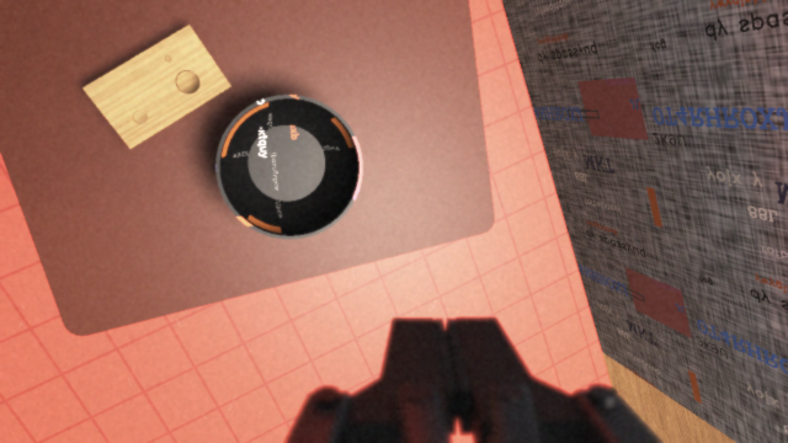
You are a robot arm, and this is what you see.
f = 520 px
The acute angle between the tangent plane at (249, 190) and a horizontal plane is 51°.
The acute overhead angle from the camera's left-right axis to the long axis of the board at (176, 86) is 31°.
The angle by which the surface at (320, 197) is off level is 52°.
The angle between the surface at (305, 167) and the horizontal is 0°.
